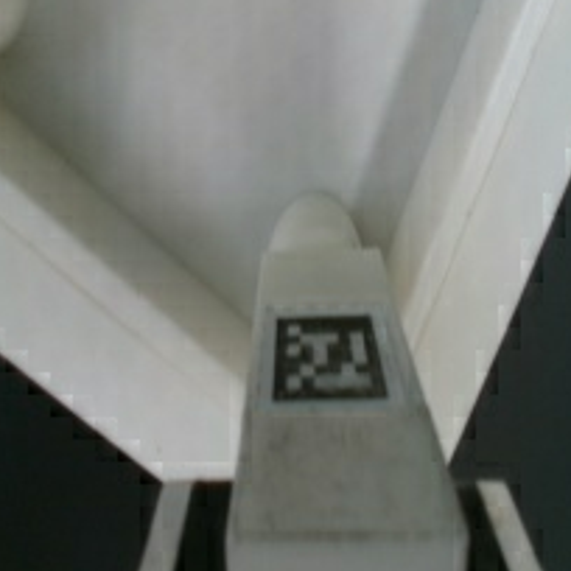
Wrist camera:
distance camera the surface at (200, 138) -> about 5.5 inches
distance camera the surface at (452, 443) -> about 5.1 inches
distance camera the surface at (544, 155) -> about 4.5 inches
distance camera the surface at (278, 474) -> about 2.5 inches
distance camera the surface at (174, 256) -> about 5.7 inches
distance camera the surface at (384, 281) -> about 3.9 inches
